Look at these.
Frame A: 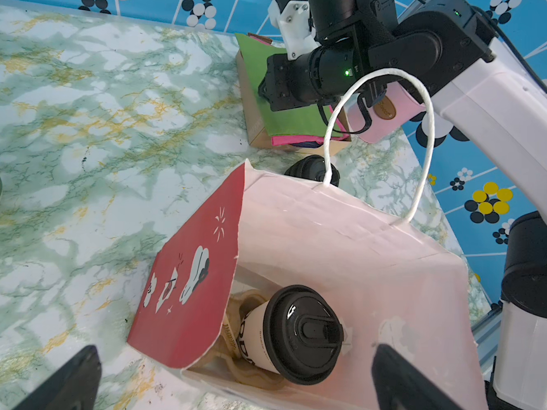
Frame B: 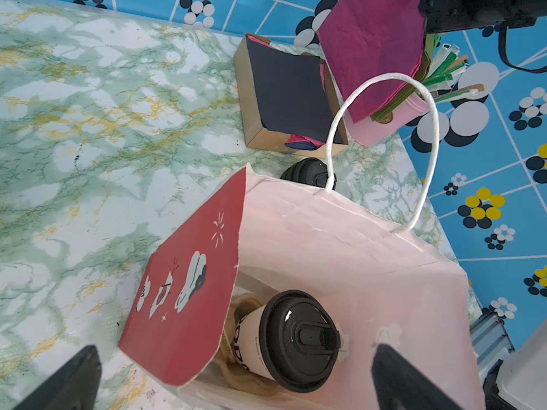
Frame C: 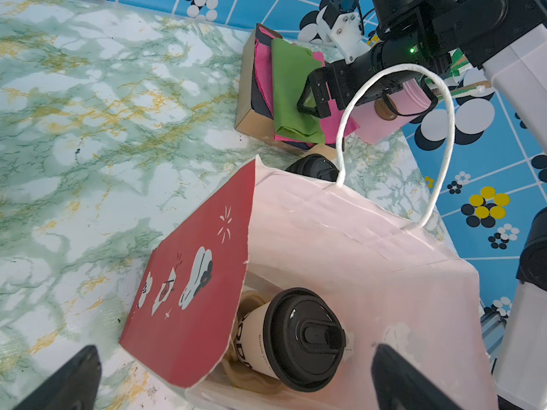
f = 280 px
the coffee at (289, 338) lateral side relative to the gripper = right
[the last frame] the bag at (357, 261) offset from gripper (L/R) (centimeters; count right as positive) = +12
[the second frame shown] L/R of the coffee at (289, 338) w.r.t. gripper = right
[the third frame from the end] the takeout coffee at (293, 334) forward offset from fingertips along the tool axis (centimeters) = 12
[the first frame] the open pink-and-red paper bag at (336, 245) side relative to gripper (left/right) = right
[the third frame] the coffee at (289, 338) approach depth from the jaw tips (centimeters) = 11
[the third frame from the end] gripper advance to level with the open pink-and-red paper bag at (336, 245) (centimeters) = 16
